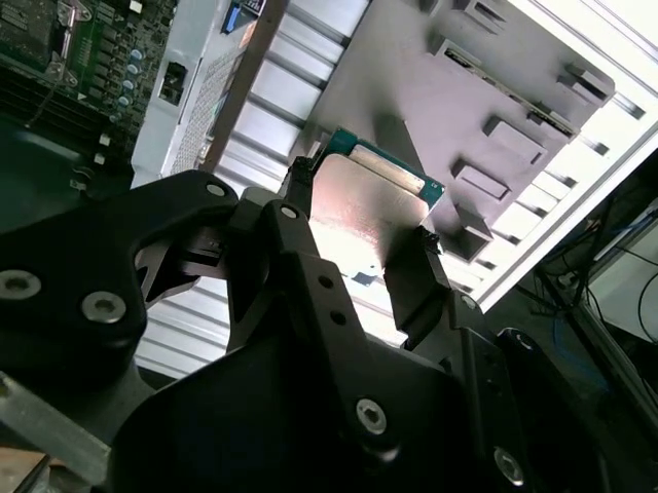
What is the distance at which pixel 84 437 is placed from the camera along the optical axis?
5.7cm

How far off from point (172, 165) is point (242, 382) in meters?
0.201

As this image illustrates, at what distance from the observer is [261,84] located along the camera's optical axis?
357 mm

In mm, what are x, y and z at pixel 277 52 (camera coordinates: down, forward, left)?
(-162, 342, 42)

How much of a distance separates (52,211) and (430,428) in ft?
1.084

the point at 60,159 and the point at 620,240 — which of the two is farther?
the point at 620,240

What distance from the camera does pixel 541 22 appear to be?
1.056 ft

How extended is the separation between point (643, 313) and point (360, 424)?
1.786 metres

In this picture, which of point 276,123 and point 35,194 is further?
point 276,123

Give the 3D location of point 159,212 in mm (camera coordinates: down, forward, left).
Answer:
(-7, 89, 36)

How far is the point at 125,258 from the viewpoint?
73mm

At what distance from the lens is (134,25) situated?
0.313 meters

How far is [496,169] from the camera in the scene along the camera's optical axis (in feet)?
1.277

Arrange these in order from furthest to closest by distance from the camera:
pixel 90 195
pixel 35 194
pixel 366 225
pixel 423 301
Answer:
1. pixel 90 195
2. pixel 35 194
3. pixel 366 225
4. pixel 423 301

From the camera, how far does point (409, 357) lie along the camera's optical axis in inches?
3.50

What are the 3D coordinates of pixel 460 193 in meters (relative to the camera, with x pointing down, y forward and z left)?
(-0.051, 0.405, -0.132)

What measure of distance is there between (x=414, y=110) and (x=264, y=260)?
30.2 centimetres

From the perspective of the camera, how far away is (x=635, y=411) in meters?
0.990

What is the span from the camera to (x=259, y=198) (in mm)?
120

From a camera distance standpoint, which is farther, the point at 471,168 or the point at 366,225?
the point at 471,168

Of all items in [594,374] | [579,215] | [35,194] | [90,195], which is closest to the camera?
[35,194]

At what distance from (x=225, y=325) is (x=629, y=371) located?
1.125 metres

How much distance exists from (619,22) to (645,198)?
1217 millimetres
